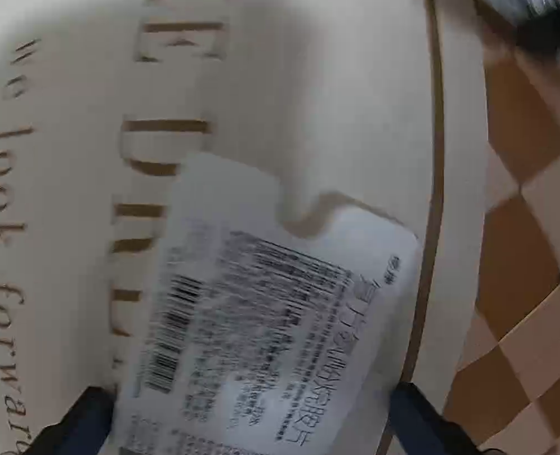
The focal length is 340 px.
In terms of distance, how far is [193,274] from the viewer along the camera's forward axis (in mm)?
86

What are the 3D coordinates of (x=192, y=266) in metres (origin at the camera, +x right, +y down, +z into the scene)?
(-0.022, 0.010, 0.086)

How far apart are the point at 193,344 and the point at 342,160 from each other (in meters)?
0.063

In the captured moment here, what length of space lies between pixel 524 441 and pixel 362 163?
142 mm

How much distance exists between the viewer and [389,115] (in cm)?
9.0

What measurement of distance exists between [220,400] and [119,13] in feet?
0.391

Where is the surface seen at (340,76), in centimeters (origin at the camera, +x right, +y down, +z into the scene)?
(1.7, -4.3, 8.9)

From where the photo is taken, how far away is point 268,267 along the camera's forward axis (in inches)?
3.45

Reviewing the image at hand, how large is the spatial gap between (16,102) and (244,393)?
11.4 centimetres

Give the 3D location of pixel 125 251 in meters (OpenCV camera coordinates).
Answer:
(-0.040, 0.005, 0.083)

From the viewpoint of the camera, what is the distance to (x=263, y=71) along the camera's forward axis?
0.283 feet

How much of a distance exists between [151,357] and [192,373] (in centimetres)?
1.2

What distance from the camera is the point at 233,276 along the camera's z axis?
0.286 ft

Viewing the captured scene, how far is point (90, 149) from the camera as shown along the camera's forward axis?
8.4 cm

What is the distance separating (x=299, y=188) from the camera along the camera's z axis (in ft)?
0.287

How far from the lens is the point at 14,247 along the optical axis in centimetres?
8.0

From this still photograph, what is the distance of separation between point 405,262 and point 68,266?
9.3 centimetres

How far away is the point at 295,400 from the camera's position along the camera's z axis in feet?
0.283
